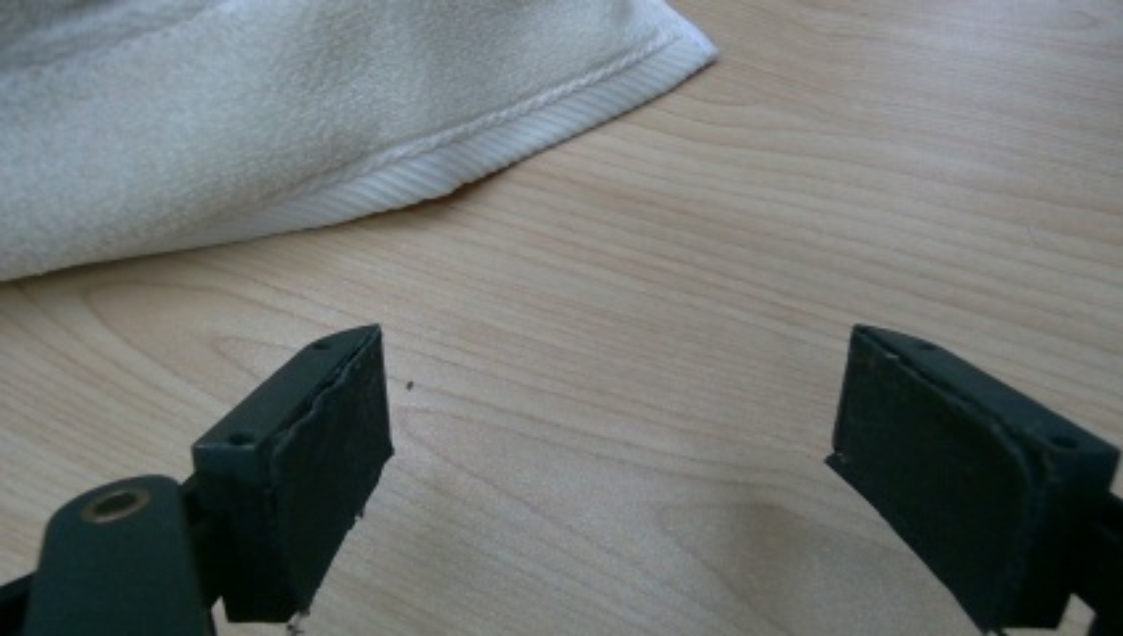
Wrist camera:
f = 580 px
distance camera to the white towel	18.3 centimetres
